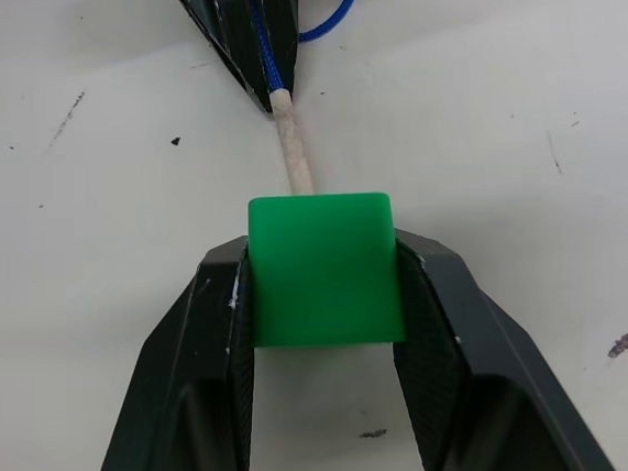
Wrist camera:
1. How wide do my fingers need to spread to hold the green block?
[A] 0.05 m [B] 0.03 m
B
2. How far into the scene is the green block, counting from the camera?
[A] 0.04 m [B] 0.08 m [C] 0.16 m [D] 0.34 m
B
